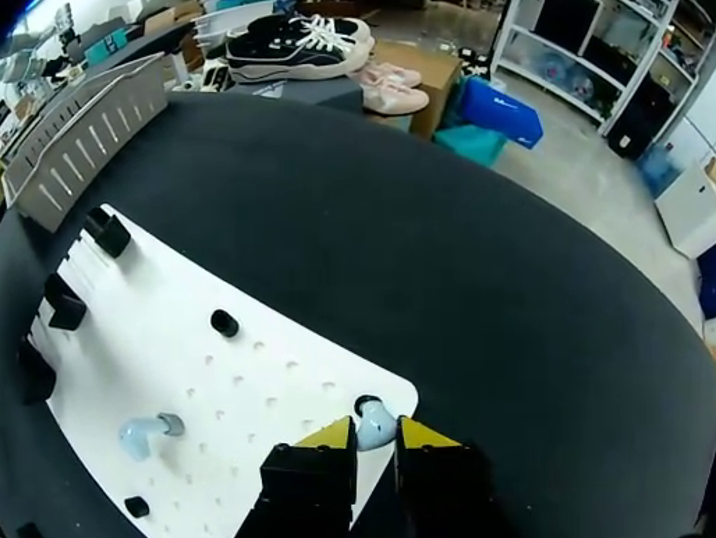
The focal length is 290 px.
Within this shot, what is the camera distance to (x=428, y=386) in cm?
13.4

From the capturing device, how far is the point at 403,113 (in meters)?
0.634

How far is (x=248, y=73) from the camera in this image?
487 millimetres

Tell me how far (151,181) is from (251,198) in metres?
0.118

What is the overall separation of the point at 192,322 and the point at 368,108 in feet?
2.140

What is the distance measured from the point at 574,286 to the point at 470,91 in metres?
1.075

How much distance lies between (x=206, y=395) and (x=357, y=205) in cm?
14.2

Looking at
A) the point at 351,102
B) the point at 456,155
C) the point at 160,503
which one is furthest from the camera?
the point at 351,102

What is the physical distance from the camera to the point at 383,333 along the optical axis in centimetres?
14.7

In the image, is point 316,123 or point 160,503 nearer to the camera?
point 160,503

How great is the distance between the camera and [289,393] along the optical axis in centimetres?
12.4

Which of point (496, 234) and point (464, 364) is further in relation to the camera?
point (496, 234)

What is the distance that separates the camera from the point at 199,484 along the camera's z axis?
99 millimetres

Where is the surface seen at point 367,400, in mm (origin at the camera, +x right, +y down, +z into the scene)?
(4, 57, 119)

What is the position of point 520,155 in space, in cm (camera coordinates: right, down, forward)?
(91.2, -69.0, 142.6)

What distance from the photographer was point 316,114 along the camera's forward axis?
0.801 feet

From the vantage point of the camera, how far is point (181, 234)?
178 millimetres

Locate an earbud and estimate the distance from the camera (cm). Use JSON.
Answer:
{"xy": [374, 421], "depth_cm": 9.9}
